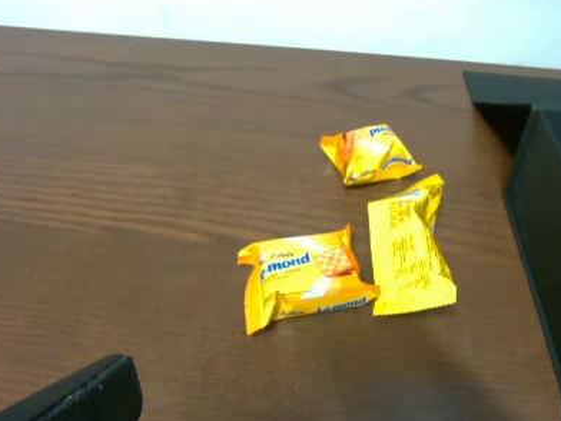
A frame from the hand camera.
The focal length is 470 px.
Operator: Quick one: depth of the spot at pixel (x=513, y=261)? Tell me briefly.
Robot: The distance from the camera to the spot at pixel (x=513, y=261) is 12.2 inches.
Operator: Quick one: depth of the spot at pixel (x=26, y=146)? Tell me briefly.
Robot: The distance from the camera to the spot at pixel (x=26, y=146) is 17.3 inches.
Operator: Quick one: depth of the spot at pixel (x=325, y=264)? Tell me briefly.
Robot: The distance from the camera to the spot at pixel (x=325, y=264) is 11.1 inches.
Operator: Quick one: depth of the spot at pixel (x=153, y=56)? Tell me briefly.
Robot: The distance from the camera to the spot at pixel (x=153, y=56) is 22.9 inches.
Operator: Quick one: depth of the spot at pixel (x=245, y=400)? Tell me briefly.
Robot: The distance from the camera to the spot at pixel (x=245, y=400) is 9.8 inches.
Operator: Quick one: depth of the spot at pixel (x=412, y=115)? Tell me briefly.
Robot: The distance from the camera to the spot at pixel (x=412, y=115) is 18.3 inches.
